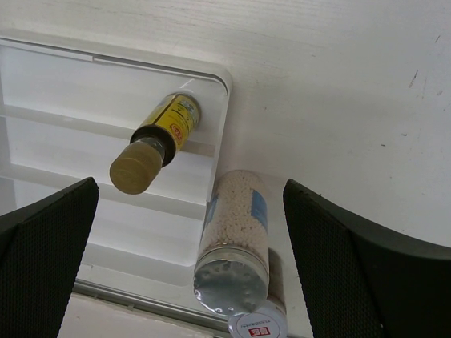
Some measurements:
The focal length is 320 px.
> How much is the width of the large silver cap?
about 5.5 centimetres
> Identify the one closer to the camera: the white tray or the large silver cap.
the large silver cap
